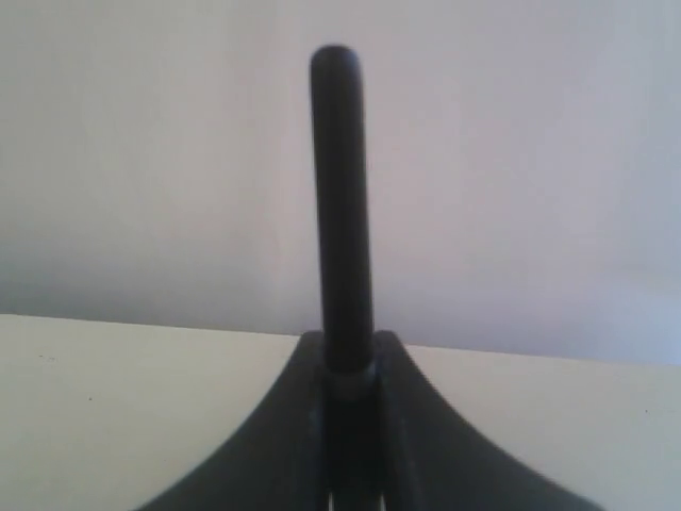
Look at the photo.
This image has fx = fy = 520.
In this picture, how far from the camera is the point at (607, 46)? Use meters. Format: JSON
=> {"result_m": 0.520}
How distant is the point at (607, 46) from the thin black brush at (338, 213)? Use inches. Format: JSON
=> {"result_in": 21.1}
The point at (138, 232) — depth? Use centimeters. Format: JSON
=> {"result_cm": 76.1}
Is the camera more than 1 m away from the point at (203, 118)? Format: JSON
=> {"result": false}
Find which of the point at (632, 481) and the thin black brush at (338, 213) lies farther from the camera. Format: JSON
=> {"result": "point at (632, 481)"}
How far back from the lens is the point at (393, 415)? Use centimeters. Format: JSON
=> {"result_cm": 8.4}
